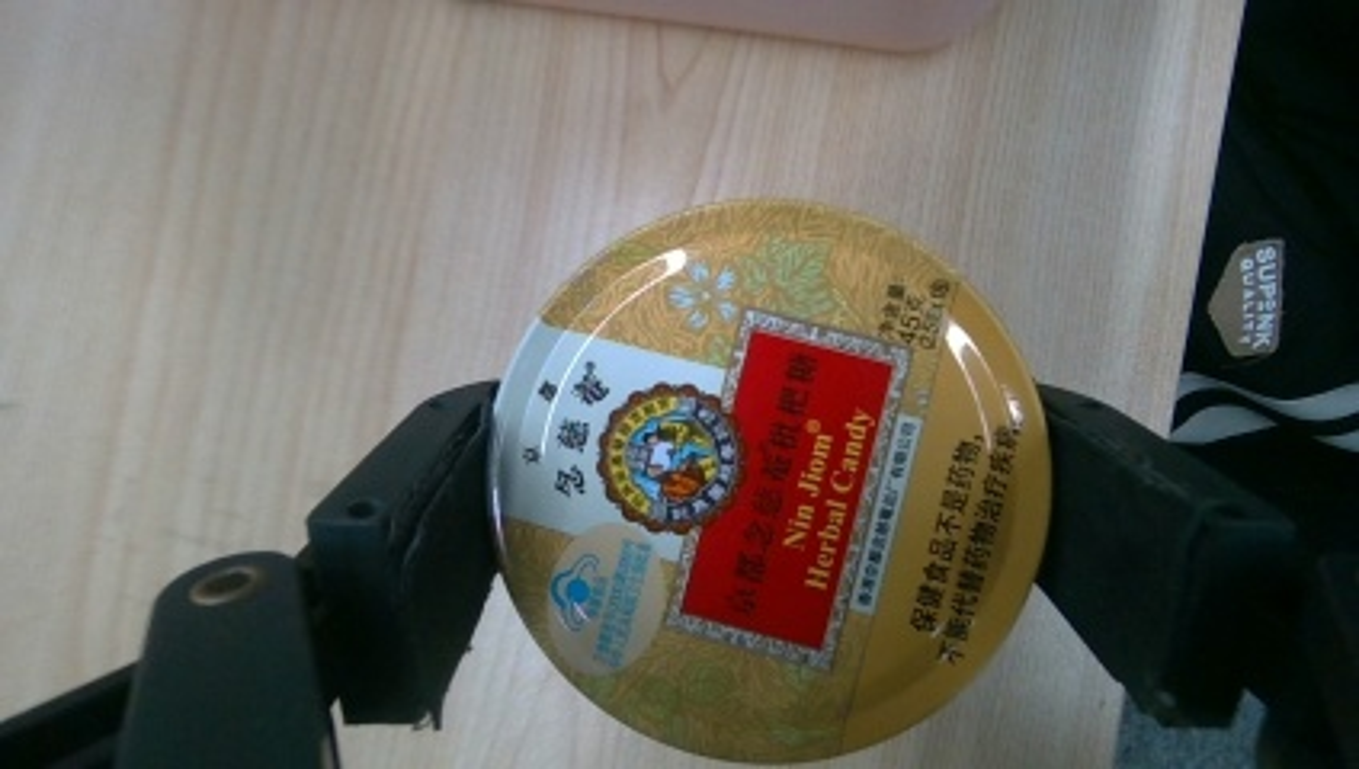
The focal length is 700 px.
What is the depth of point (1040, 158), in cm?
16.1
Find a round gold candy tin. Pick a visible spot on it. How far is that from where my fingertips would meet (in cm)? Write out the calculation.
Where the fingertips would meet: at (739, 431), depth ~ 11.4 cm
Round gold candy tin: at (774, 479), depth ~ 8.2 cm
Forward = object depth - fingertip depth = 8.2 - 11.4 = -3.2 cm
Right of the fingertips ~ 0.2 cm
Down from the fingertips ~ 0.4 cm
Distance = sqrt(forward**2 + right**2 + down**2) = sqrt((-3.2)**2 + 0.2**2 + 0.4**2) = 3.2 cm
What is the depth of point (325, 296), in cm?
18.0
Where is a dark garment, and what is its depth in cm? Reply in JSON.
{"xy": [1280, 241], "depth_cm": 21.7}
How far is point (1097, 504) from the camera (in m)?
0.078
